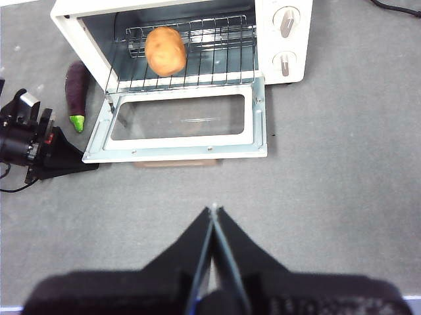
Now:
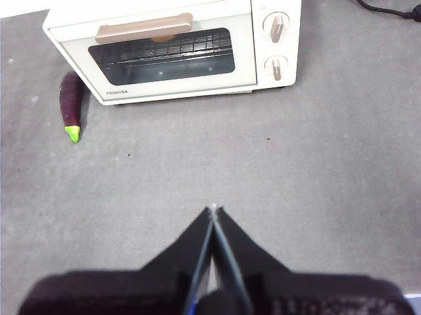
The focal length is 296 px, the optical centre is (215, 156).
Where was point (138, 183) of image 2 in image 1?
[141, 175]
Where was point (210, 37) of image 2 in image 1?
[219, 29]
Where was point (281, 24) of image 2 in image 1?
[291, 19]
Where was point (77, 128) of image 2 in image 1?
[82, 118]
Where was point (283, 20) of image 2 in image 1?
[293, 14]
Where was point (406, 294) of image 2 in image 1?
[406, 296]
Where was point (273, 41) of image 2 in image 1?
[282, 35]
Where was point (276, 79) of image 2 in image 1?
[284, 74]
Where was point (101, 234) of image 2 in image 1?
[103, 224]
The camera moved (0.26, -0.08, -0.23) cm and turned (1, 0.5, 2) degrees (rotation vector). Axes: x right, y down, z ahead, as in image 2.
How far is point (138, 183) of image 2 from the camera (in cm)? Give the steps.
Same point in image 1: (141, 175)
Lens distortion: small
With the camera's turn undone = (141, 175) rotated by (-1, -0.5, -2) degrees = (139, 183)
Disparity in x = 139 - 138 = 1 px, too small to triangulate
Depth by eye: about 49.6 cm
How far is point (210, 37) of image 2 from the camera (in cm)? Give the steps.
Same point in image 1: (219, 29)
Lens distortion: small
With the camera's turn undone = (219, 29) rotated by (-1, -0.5, -2) degrees = (212, 35)
Disparity in x = 212 - 210 = 2 px, too small to triangulate
Depth by eye: about 43.6 cm
